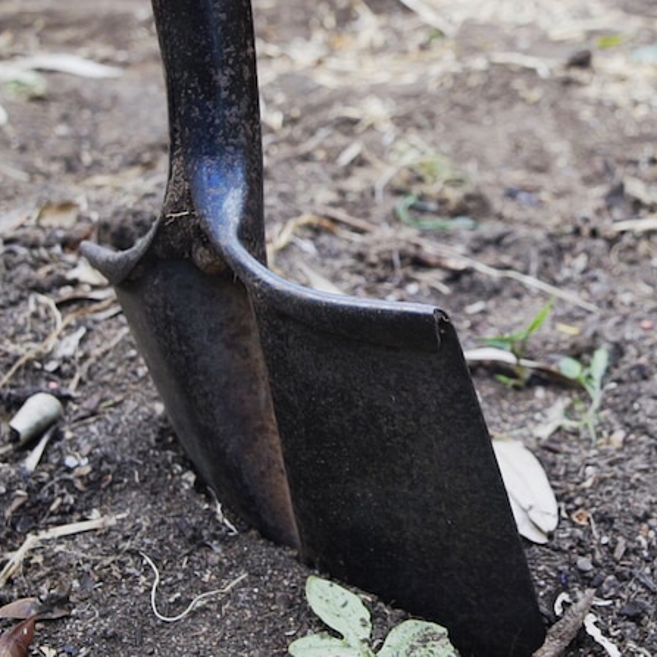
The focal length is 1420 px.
**Question:** Pick the nearer of the dried leaf seen at (68, 65) and the shovel blade seen at (206, 375).
**Answer:** the shovel blade

**Question:** I'd like to know the width of the white dried leaf fragment seen at (528, 490). I need it in metres.
**Answer:** 0.022 meters

**Question:** I need the length of the dried leaf seen at (68, 65). I need it in metres.
**Answer:** 0.101 meters

**Question:** What is the distance between the camera and the white dried leaf fragment seen at (528, 490) (metres)?
**Answer:** 0.717 meters

